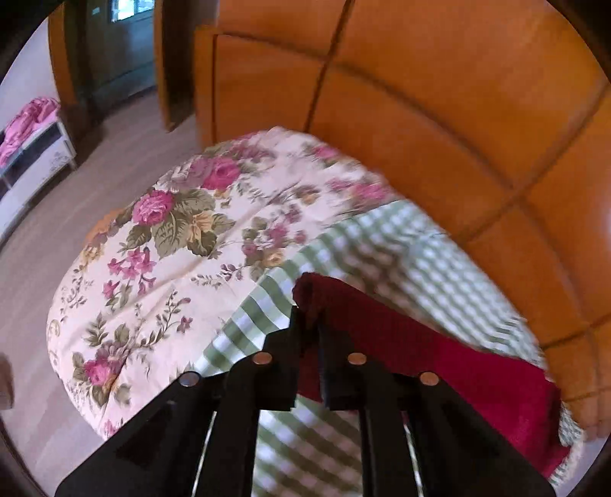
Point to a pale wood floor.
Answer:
[46, 237]

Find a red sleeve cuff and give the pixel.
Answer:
(309, 291)

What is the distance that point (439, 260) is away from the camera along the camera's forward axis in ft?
0.979

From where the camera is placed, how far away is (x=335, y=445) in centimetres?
16.9

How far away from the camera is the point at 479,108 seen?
0.184 m

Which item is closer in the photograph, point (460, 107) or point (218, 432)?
point (218, 432)

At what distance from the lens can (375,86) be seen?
0.261 metres

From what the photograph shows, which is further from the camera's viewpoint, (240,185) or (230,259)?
(240,185)

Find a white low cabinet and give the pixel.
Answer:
(37, 164)

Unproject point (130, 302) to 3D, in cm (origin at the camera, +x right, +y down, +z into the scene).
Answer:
(-16.4, 4.1, 17.5)

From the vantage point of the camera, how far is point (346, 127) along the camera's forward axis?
0.341 metres

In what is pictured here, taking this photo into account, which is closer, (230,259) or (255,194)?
(230,259)

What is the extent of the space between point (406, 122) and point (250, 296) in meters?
0.303

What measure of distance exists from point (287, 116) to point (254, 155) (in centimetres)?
17.5

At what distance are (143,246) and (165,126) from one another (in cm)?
132.0

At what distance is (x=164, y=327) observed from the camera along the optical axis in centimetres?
17.6

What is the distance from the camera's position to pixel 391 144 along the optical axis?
1.020 feet

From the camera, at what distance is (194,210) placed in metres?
0.230

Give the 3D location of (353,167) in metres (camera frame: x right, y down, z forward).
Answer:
(0.077, -0.141, 0.343)

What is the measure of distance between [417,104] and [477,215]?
7.15 inches
